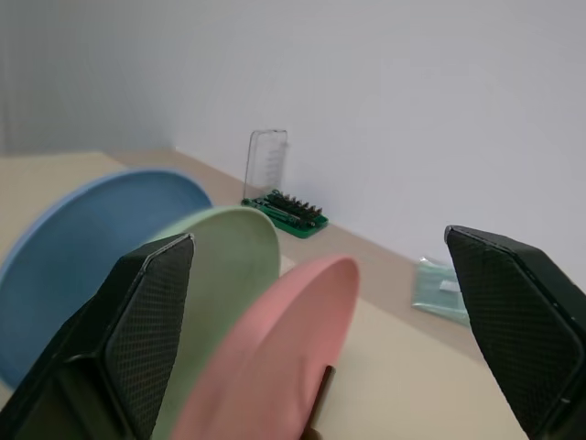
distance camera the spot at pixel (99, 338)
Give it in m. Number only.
0.056

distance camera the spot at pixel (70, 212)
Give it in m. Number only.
0.224

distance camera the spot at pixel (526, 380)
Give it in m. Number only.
0.068

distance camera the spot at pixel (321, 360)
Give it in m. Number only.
0.280

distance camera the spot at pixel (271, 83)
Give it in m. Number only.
0.764

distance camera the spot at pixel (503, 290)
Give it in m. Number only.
0.074

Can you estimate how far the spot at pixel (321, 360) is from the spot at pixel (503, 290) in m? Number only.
0.228

